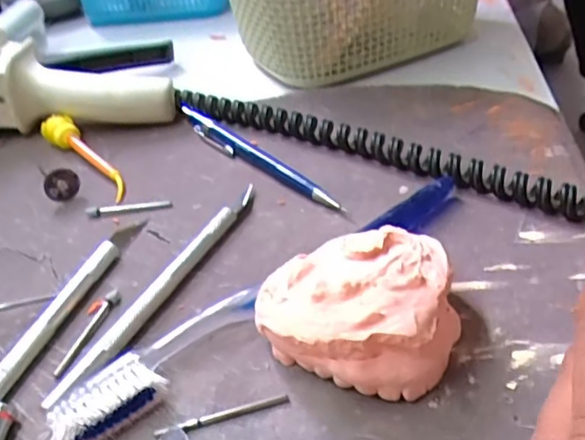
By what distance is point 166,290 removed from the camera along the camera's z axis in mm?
240

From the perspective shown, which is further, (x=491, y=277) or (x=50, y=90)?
(x=50, y=90)

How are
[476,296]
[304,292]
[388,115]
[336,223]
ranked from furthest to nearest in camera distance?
[388,115], [336,223], [476,296], [304,292]

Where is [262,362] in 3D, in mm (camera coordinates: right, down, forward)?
(-11, 51, 210)

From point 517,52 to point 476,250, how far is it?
0.207 meters

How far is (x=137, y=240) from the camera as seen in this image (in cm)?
27.2

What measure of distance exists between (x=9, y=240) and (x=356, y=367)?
0.616 feet

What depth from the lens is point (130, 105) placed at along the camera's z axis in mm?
347

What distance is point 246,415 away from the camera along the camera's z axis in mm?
193

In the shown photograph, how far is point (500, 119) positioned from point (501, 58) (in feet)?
0.296

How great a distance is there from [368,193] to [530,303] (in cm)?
9.4

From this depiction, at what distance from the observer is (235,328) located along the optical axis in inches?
8.78

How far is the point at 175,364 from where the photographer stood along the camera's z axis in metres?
0.214

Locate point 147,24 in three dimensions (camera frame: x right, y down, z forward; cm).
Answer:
(-12.7, -17.0, 51.6)

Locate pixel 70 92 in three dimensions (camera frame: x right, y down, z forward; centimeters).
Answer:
(-13.1, -7.5, 34.9)

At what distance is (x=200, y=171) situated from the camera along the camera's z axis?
1.037ft

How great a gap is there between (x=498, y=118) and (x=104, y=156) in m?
0.222

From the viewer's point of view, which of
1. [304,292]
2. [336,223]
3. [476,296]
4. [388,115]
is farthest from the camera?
[388,115]

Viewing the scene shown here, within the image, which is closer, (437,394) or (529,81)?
(437,394)

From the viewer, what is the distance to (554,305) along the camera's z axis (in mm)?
216

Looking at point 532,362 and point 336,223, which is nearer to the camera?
point 532,362

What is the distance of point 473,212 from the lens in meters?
0.263

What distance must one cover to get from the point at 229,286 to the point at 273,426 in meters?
0.069
